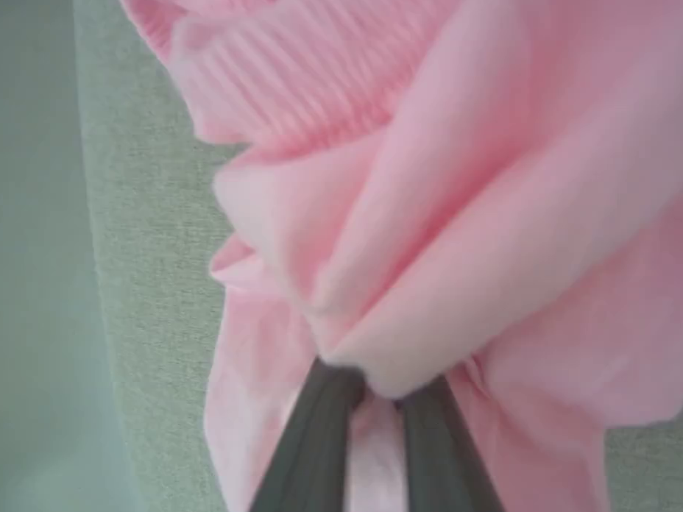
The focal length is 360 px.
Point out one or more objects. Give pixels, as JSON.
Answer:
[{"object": "garment", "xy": [510, 213]}]

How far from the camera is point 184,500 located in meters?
0.202

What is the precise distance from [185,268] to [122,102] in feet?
0.264

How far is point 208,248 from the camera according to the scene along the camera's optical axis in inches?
6.35

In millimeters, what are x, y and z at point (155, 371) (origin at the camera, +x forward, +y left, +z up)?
(192, 92, -58)

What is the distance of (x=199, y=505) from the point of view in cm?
19.8

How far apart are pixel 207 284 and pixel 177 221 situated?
0.030 metres

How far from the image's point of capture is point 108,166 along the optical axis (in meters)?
0.183

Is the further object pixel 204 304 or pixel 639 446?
pixel 204 304

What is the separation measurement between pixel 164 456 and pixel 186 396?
4.5 cm

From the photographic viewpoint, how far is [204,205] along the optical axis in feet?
0.522

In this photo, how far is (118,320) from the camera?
0.200 metres

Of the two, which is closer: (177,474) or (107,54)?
(107,54)

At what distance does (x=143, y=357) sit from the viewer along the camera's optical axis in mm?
195

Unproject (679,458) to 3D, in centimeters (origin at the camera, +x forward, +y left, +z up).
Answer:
(10.8, -11.7, -7.1)

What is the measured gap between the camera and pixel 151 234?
0.176 meters

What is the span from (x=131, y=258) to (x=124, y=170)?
42mm
